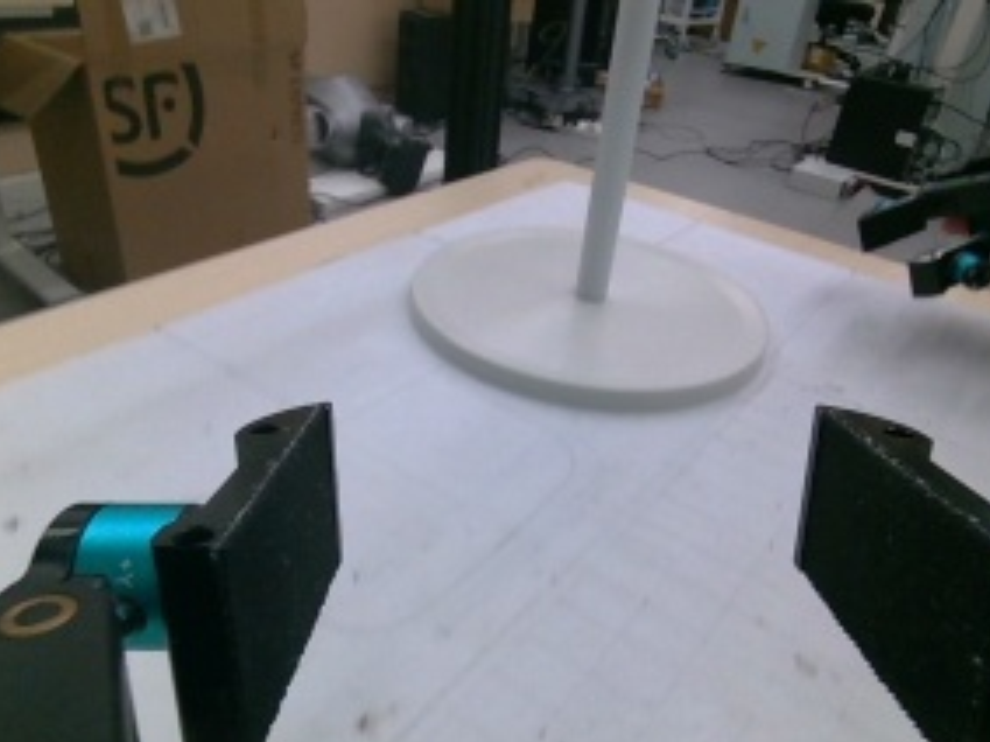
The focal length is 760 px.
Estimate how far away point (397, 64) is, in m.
3.160
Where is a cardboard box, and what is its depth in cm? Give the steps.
Location: (155, 96)
Edges: (39, 162), (300, 80)
Span in the image = √((300 - 39)² + (162 - 80)²) = 274 px
Physical span ≈ 58.2 cm
Depth = focal length × physical span / span in the image = 760 × 58.2 / 274 = 161.4 cm
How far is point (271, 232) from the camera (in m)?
1.859
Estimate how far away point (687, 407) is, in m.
0.380
